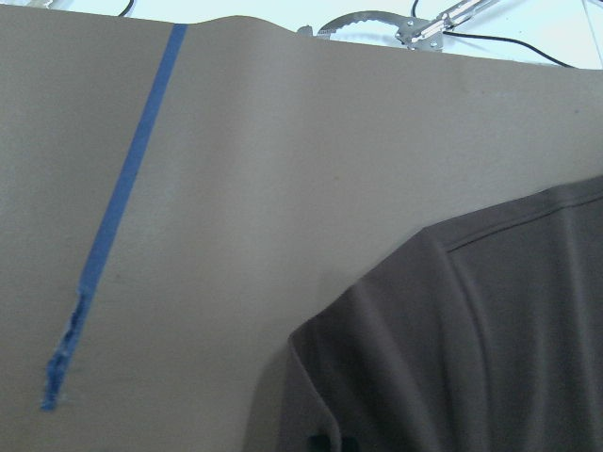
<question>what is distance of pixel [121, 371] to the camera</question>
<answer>Approx. 20.5cm.</answer>
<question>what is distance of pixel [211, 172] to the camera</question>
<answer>Approx. 25.7cm.</answer>
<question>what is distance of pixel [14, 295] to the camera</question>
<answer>Approx. 21.8cm.</answer>
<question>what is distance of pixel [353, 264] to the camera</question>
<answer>Approx. 23.6cm.</answer>
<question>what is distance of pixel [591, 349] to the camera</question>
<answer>Approx. 22.3cm.</answer>
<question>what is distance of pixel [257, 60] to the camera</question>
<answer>Approx. 30.0cm.</answer>
